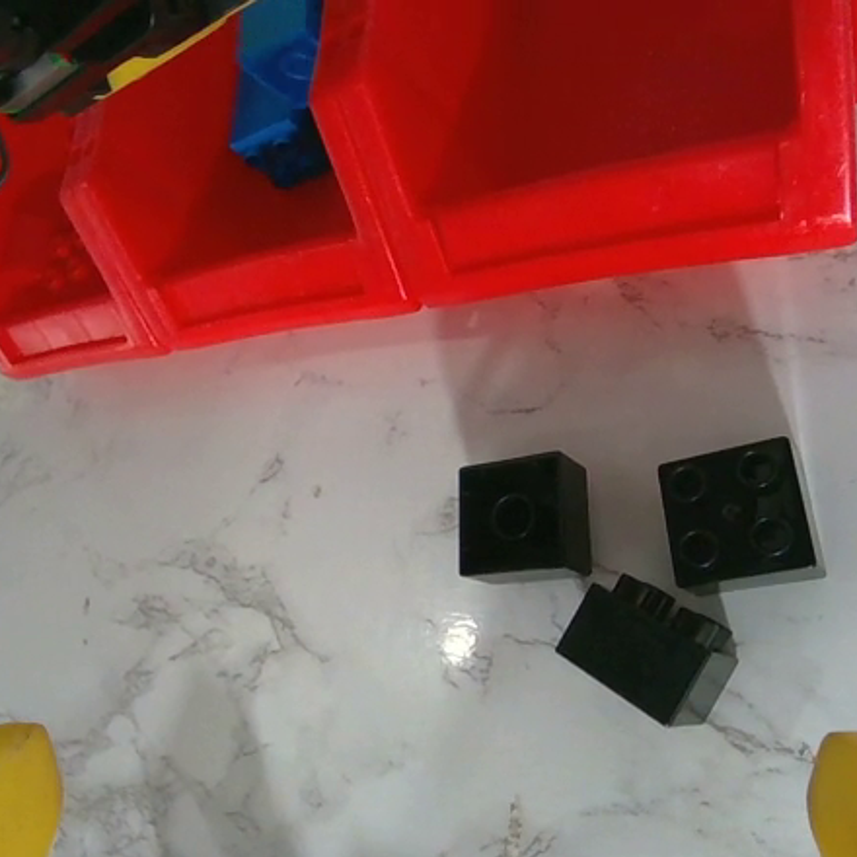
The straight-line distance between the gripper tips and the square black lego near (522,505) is 12.1 cm.
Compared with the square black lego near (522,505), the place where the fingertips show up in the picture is lower.
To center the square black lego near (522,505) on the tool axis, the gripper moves 2.3 cm to the right and 2.3 cm down.
